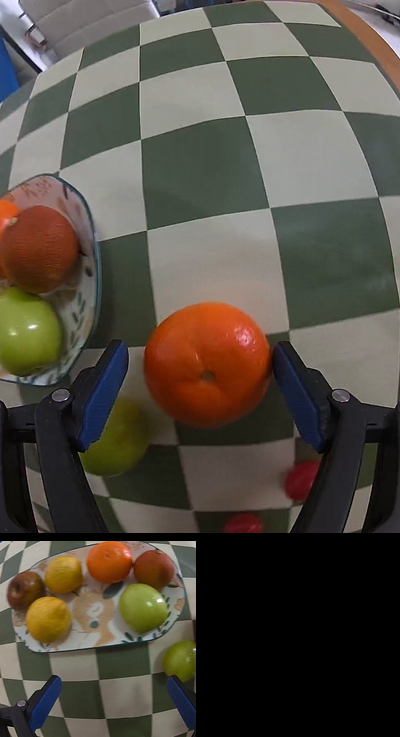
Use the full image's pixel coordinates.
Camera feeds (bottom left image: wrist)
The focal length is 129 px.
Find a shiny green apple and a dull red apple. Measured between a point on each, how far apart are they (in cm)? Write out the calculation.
Shiny green apple: pixel (142, 607), depth ≈ 12.6 cm
Dull red apple: pixel (25, 590), depth ≈ 13.0 cm
Gap in the image plane ≈ 14.8 cm
Depth gap = 13.0 - 12.6 = 0.4 cm
Total distance = √(gap in the image plane² + depth gap²) = √(14.8² + 0.4²) = 14.8 cm
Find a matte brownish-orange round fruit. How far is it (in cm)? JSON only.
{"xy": [154, 568], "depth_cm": 12.2}
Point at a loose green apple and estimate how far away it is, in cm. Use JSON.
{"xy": [182, 658], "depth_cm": 13.6}
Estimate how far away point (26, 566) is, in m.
0.192
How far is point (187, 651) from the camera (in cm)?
13.7
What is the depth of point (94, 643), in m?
0.160
